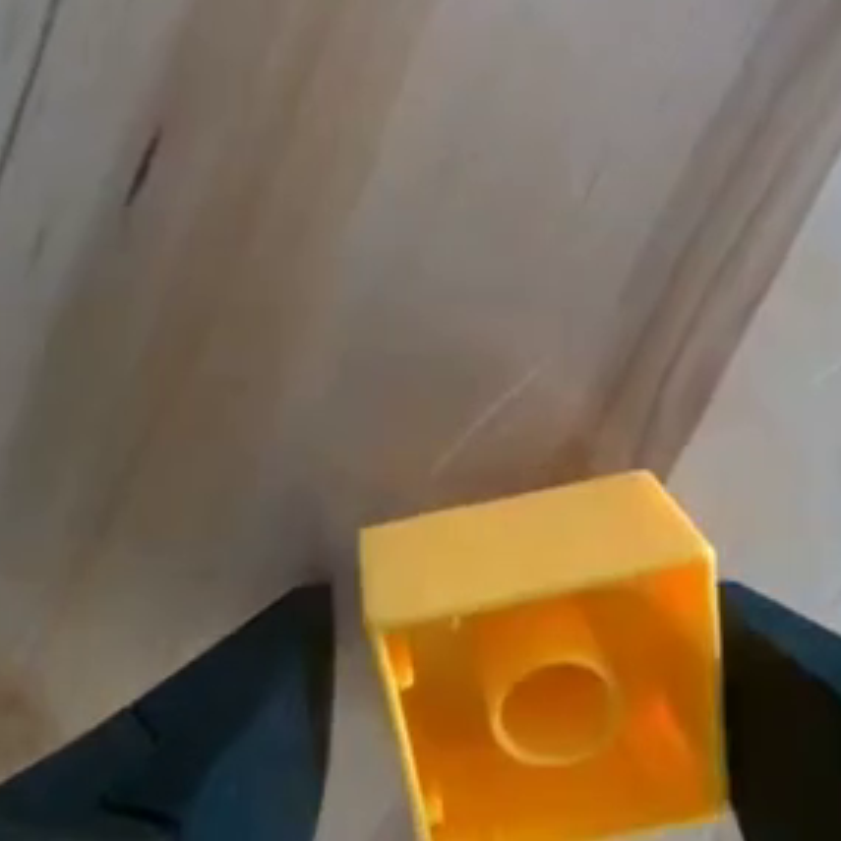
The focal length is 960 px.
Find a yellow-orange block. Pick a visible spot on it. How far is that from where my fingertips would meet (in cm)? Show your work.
Where the fingertips would meet: pixel (529, 626), depth ~ 10.9 cm
Yellow-orange block: pixel (532, 591), depth ~ 8.6 cm
Ahead = object depth - fingertip depth = 8.6 - 10.9 = -2.3 cm
Right of the fingertips ~ -0.2 cm
Down from the fingertips ~ -0.7 cm
Total distance = sqrt(ahead**2 + right**2 + down**2) = sqrt((-2.3)**2 + (-0.2)**2 + (-0.7)**2) = 2.4 cm
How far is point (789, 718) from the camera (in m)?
0.083
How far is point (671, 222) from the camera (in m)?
0.096
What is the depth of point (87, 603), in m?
0.105
